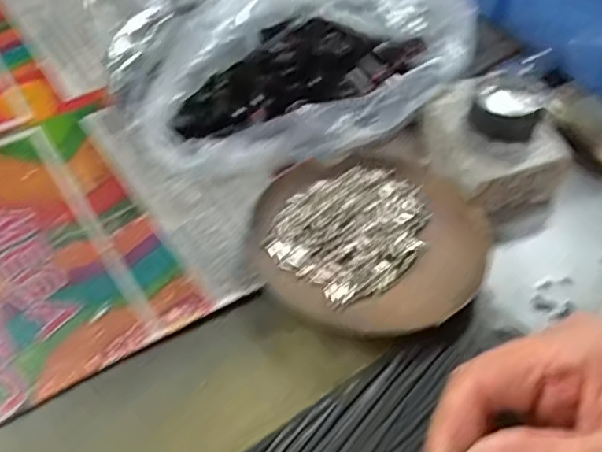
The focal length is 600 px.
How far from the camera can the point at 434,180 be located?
13.09 inches

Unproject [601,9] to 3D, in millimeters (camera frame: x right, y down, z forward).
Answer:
(175, -127, 368)

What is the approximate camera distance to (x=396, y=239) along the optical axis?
31.1cm

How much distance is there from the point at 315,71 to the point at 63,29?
0.205 meters

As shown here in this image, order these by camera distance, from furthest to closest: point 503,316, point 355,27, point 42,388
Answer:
point 355,27
point 503,316
point 42,388

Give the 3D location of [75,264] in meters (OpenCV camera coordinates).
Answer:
(-0.116, 0.020, 0.302)

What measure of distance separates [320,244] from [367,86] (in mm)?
121

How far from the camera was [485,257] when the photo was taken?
303 mm

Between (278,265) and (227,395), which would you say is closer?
(227,395)

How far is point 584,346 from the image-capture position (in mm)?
203

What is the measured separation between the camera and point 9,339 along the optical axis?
0.272 m

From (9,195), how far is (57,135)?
54 mm

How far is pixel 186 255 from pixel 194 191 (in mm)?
43

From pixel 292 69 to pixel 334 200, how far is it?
0.330 ft

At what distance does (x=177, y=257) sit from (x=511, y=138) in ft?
0.622

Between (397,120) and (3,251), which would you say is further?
(397,120)

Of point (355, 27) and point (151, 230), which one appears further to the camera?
point (355, 27)

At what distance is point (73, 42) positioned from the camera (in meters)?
0.430

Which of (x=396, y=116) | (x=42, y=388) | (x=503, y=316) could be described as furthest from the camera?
(x=396, y=116)

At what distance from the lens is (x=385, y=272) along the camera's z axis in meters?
0.297

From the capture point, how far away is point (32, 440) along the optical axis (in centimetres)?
23.9

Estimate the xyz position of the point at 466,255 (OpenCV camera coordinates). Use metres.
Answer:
(0.080, 0.014, 0.300)

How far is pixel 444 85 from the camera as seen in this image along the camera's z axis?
36.7cm
